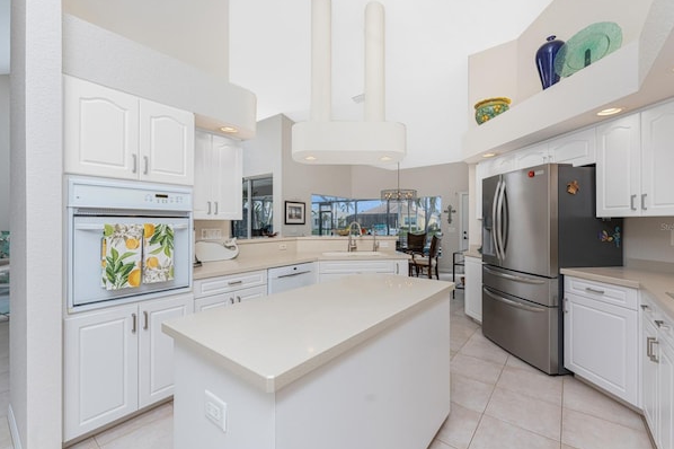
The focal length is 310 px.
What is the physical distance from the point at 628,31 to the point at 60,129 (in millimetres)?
4066

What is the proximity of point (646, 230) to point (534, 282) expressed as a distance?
93 centimetres

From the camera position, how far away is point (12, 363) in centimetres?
179

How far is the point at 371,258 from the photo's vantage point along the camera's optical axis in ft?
11.8

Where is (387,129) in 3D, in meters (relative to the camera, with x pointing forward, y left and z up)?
(2.56, -0.42, 0.79)

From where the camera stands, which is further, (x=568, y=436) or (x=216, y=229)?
(x=216, y=229)

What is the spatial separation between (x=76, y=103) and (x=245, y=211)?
240 inches

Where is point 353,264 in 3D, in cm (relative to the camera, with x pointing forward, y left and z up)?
(353, -19, -46)

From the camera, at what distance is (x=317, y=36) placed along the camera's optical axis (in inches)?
106

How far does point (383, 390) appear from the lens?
4.08 feet

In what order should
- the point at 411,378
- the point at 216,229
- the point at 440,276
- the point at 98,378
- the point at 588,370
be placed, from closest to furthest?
the point at 411,378 < the point at 98,378 < the point at 588,370 < the point at 216,229 < the point at 440,276

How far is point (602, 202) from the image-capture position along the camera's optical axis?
242cm

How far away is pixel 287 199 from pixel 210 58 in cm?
426

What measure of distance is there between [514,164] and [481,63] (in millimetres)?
1549

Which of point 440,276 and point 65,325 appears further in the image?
point 440,276

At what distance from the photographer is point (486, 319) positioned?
3.27m

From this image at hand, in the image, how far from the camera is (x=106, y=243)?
1.79 metres

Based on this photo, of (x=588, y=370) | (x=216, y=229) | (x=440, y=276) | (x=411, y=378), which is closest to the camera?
(x=411, y=378)

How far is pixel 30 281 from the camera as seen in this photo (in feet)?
4.88

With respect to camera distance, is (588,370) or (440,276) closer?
(588,370)

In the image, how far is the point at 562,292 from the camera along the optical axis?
248 centimetres

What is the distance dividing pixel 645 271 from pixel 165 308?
3.56 metres

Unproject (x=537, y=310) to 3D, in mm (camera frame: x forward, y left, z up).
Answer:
(2557, -1685, -728)
